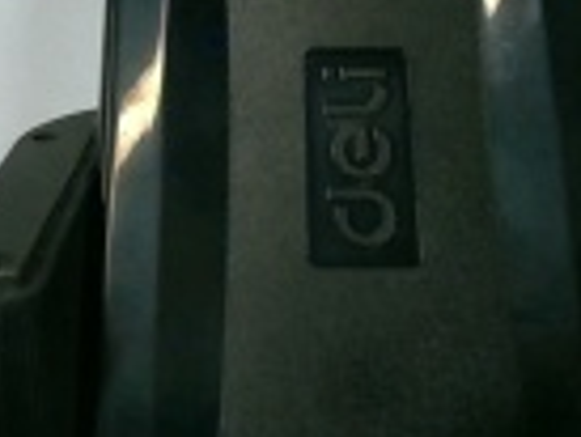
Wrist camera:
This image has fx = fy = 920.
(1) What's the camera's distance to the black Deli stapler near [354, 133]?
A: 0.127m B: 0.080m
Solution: B
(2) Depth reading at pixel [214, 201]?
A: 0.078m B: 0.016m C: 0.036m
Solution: A
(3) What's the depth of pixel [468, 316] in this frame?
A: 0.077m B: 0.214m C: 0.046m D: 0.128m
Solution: A
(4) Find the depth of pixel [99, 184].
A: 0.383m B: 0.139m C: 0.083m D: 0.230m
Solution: C
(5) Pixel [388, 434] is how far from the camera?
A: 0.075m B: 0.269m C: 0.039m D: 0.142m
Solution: A
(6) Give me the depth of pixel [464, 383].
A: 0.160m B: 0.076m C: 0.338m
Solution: B
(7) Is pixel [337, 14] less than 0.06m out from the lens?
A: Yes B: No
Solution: B
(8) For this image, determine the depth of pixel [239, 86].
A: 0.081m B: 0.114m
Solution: A
